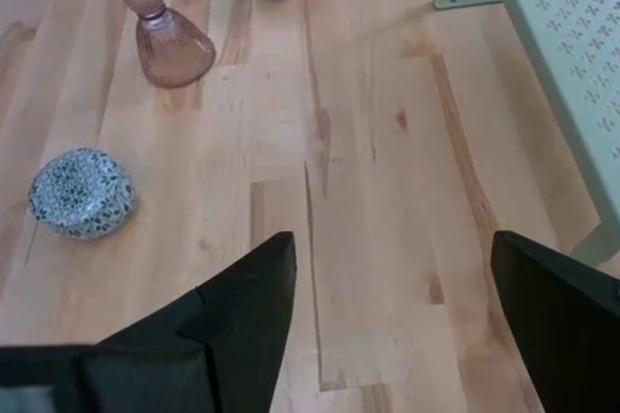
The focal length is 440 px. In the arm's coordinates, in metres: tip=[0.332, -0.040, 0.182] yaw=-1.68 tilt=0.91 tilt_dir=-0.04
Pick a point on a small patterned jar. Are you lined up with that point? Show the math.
Small patterned jar: pixel (80, 191)
Spot straight below the gripper: (407, 368)
Gap right in the image: about -0.219 m
Gap up in the image: about 0.107 m
Image right, in the arm's axes = (cos(yaw), sin(yaw)) = (cos(-1.68), sin(-1.68)) = (-0.109, -0.994)
Image up, in the arm's axes = (-sin(yaw), cos(yaw)) = (0.994, -0.109)
Move = gap right * image right + gap up * image up = -0.219 * (-0.109, -0.994) + 0.107 * (0.994, -0.109) = (0.130, 0.206) m
Goal = tip + move = (0.332, -0.040) + (0.130, 0.206) = (0.462, 0.166) m
Length of the move = sqrt(0.130^2 + 0.206^2) = 0.244 m
Lined up (within 0.02 m)? 0.244 >= 0.02, so no
